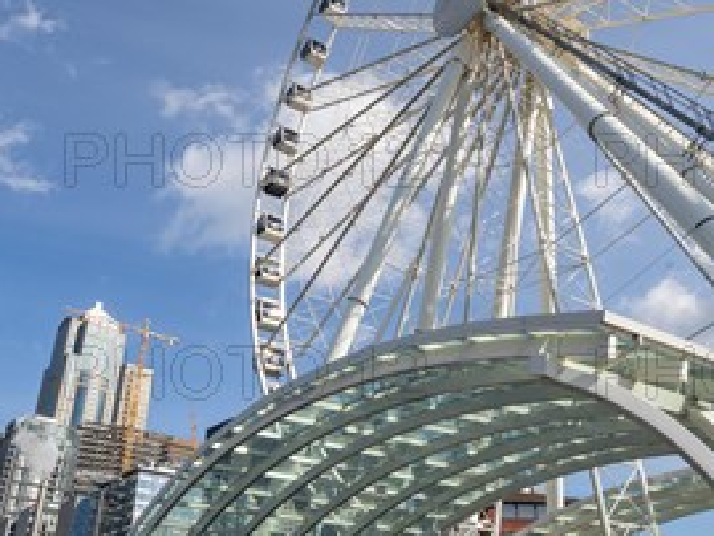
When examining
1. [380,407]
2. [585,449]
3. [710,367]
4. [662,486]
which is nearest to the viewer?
[710,367]

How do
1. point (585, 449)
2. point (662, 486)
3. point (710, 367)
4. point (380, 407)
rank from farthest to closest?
point (662, 486) > point (585, 449) > point (380, 407) > point (710, 367)

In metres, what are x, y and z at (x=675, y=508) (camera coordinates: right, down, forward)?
(11.60, 8.73, 31.31)

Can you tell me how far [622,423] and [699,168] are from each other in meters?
7.52

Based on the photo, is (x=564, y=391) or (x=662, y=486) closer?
(x=564, y=391)

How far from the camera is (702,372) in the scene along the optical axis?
15.3 meters

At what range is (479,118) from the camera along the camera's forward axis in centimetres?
2358

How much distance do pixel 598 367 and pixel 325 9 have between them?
56.2 feet

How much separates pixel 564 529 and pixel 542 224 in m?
15.3

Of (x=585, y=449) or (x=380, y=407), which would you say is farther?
(x=585, y=449)

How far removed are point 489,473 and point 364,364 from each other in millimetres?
8489

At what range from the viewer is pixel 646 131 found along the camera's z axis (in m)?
16.0

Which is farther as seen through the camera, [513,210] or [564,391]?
[513,210]

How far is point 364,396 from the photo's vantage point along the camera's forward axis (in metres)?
19.2

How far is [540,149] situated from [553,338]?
8.63 meters

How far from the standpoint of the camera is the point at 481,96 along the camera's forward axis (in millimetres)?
23492

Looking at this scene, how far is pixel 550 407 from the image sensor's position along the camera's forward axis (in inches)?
742

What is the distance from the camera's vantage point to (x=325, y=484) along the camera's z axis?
23823 millimetres

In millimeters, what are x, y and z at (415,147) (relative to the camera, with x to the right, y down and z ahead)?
(1643, -3442, 23571)

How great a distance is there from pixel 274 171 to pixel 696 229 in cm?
1832

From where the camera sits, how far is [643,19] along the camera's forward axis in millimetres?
19793

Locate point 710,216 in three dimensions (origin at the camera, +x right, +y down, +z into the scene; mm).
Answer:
(5337, -799, 12821)

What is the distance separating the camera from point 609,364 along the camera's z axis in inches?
597
